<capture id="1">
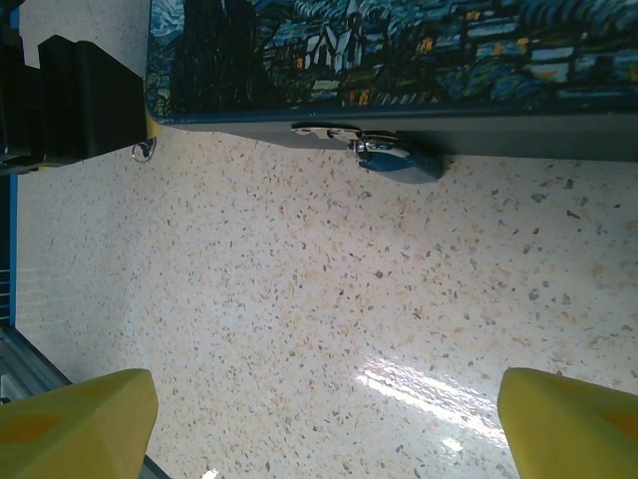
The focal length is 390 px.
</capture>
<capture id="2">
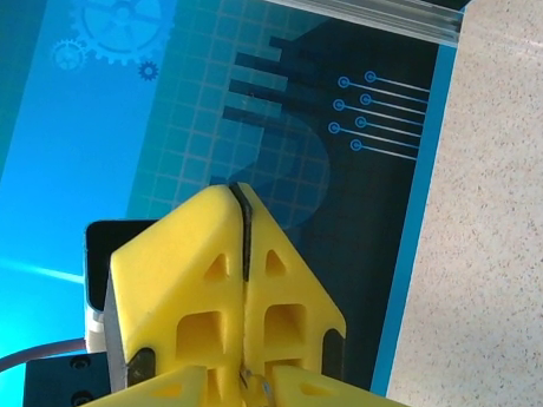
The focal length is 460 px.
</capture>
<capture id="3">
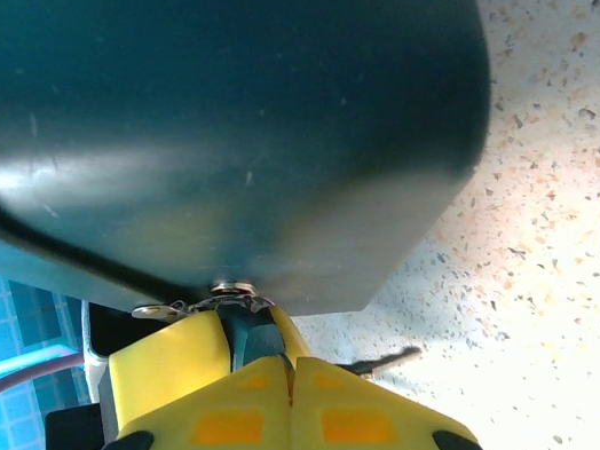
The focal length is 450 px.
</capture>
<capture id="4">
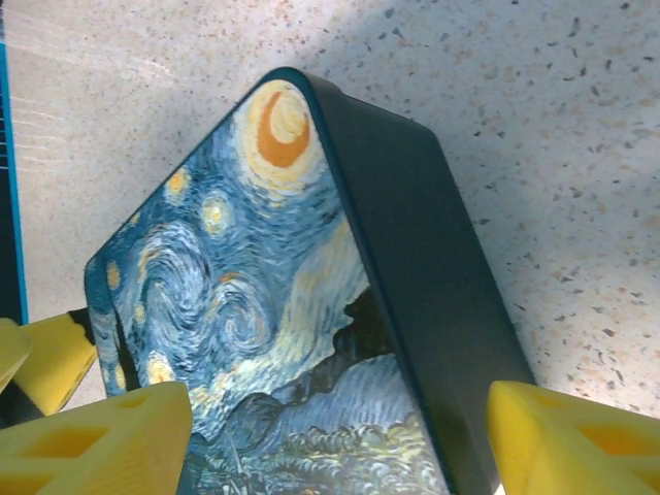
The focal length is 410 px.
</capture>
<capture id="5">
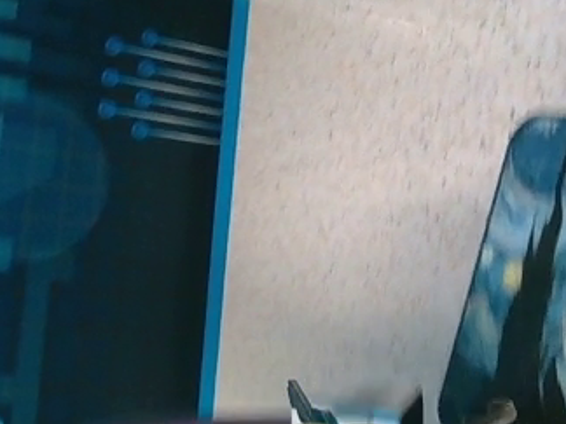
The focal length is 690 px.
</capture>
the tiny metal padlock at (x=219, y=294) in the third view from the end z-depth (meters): 0.11
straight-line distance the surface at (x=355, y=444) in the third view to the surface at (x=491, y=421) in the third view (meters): 0.15
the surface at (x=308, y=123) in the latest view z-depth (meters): 0.60
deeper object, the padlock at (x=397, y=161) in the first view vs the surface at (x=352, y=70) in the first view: padlock at (x=397, y=161) in the first view
